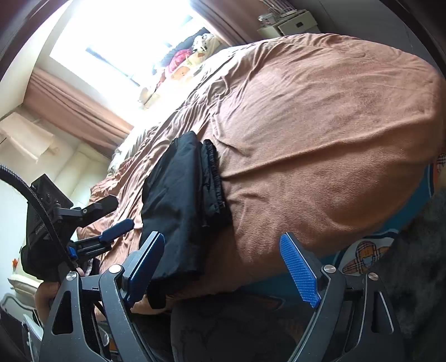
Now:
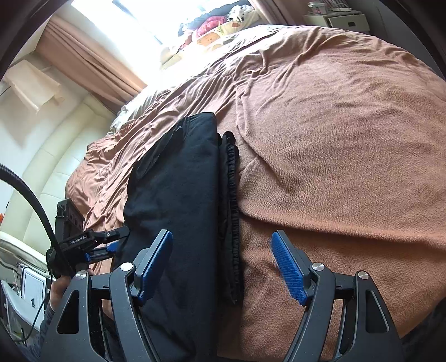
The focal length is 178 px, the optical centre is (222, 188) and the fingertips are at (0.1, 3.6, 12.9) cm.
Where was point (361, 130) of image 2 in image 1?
[287, 107]
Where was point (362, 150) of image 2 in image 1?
[288, 118]
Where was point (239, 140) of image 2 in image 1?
[216, 142]
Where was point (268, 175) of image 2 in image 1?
[235, 153]
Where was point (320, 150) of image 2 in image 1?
[263, 128]
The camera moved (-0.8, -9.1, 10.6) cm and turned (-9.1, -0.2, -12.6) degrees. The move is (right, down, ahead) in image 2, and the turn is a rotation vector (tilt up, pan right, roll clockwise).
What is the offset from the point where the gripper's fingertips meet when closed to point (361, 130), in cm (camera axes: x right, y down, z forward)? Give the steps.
Match in image 1: (287, 107)
Lens distortion: too large to triangulate
Estimated depth ≈ 14.9 cm
Right of the camera ≈ 16.0 cm
Down from the camera ≈ -6.6 cm
Offset = (right, down, depth) - fingertips = (16.0, -6.6, 14.9) - (0.1, 3.6, 12.9) = (15.9, -10.2, 2.0) cm
If I closed now, would that point be between the fingertips? no
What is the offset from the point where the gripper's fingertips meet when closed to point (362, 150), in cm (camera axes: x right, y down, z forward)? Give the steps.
Match in image 1: (288, 118)
Lens distortion: too large to triangulate
Estimated depth ≈ 14.2 cm
Right of the camera ≈ 14.9 cm
Down from the camera ≈ -4.0 cm
Offset = (right, down, depth) - fingertips = (14.9, -4.0, 14.2) - (0.1, 3.6, 12.9) = (14.8, -7.6, 1.3) cm
If I closed now, would that point be between the fingertips? no
